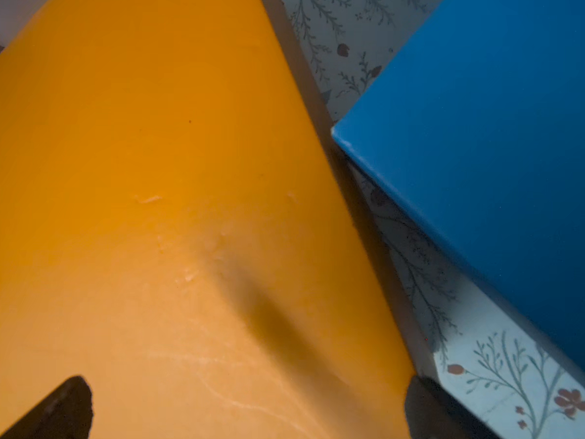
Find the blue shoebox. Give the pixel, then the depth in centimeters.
(x=560, y=150), 9.3 cm

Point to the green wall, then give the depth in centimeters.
I don't see a green wall.

